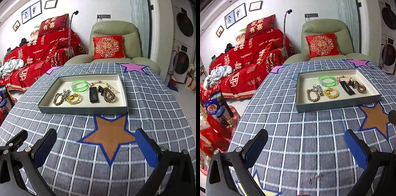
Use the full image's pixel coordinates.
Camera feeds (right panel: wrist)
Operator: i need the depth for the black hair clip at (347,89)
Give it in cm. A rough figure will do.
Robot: around 31 cm
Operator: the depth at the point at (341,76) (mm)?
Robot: around 385 mm
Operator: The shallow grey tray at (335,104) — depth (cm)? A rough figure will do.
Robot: around 25 cm
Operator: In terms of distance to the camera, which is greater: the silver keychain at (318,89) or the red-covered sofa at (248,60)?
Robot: the red-covered sofa
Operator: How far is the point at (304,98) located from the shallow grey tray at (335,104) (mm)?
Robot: around 111 mm
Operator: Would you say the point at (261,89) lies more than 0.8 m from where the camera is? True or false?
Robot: false
